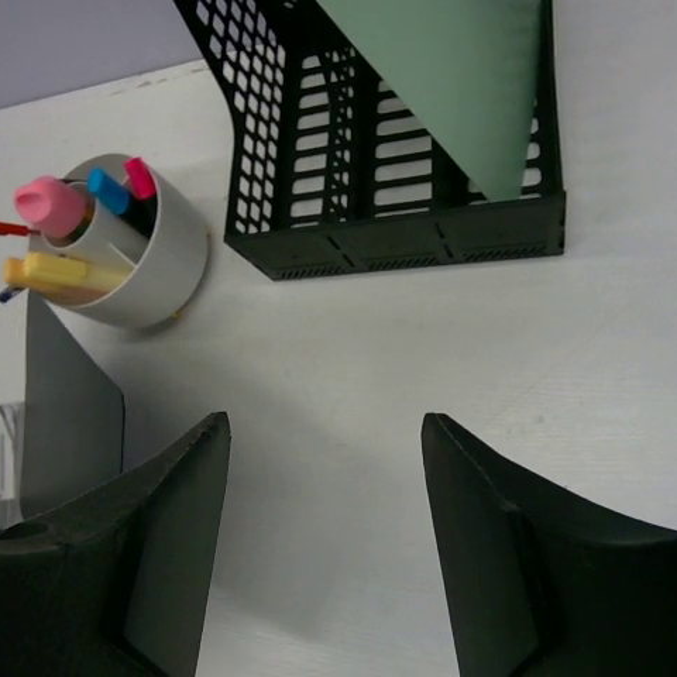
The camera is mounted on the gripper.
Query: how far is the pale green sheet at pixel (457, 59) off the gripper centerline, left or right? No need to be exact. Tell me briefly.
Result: Should be 8 centimetres to the right.
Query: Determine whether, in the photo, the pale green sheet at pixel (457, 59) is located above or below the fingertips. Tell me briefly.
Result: The pale green sheet at pixel (457, 59) appears above the fingertips in the photo.
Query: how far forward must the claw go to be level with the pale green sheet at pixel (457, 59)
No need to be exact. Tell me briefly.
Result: Around 28 centimetres forward.
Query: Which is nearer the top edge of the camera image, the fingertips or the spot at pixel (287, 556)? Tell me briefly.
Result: The fingertips are nearer the top of the camera image than the spot at pixel (287, 556).
